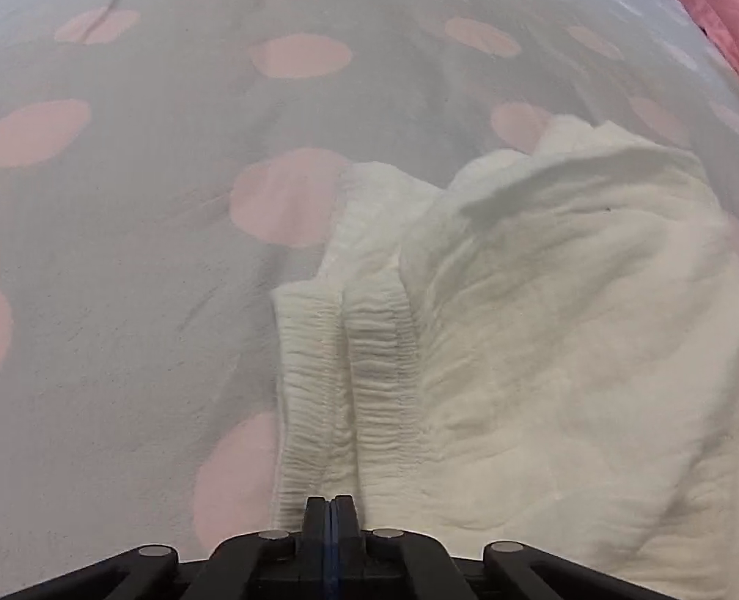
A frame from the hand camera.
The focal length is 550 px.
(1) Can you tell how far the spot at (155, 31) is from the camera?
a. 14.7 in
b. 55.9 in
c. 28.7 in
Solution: a
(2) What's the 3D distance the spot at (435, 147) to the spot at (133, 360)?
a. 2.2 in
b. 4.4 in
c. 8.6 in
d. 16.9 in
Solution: c
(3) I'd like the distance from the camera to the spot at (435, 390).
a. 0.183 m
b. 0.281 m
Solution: a
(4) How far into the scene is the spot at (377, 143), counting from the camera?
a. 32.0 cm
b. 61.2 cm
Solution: a
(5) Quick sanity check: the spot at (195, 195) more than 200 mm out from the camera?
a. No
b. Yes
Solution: b
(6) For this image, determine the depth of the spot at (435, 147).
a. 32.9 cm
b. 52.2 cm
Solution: a
